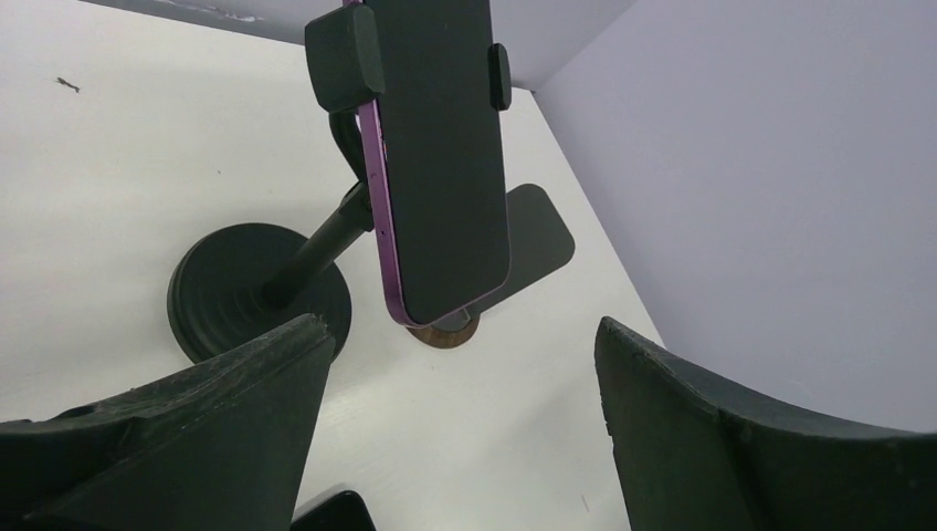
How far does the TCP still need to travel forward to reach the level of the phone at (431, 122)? Approx. 5.7 cm
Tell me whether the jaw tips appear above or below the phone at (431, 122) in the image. Below
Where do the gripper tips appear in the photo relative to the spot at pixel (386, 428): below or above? Above
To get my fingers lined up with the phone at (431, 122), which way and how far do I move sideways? 1.0 cm left
